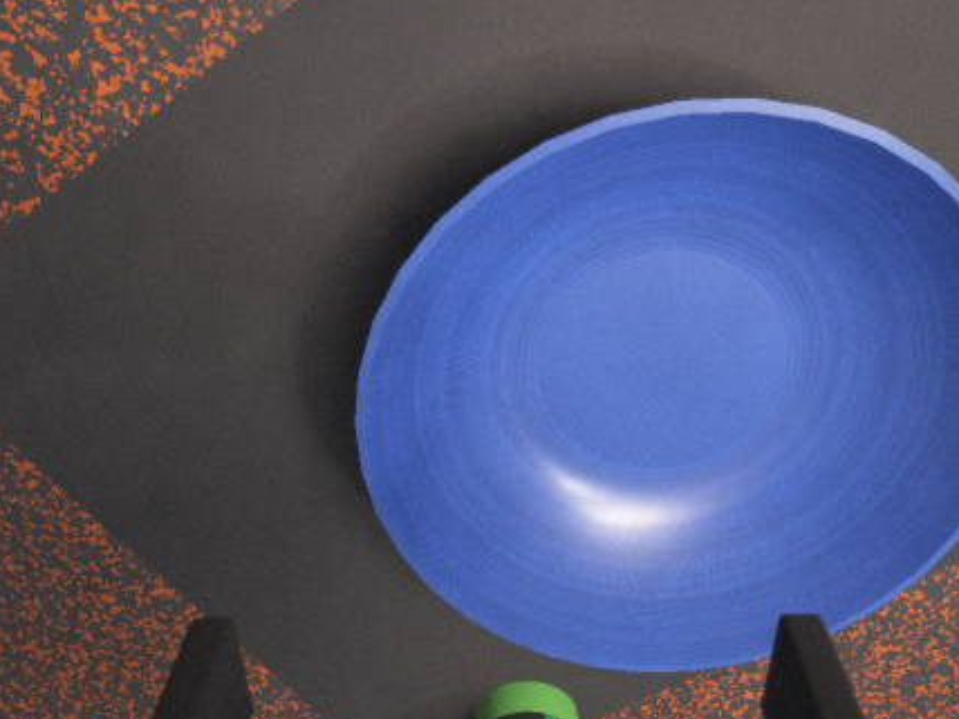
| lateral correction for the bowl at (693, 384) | Right. |
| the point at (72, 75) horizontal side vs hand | Left. |
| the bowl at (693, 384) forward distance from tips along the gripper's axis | 14.7 centimeters. |
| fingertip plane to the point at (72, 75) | 15.5 centimeters. |
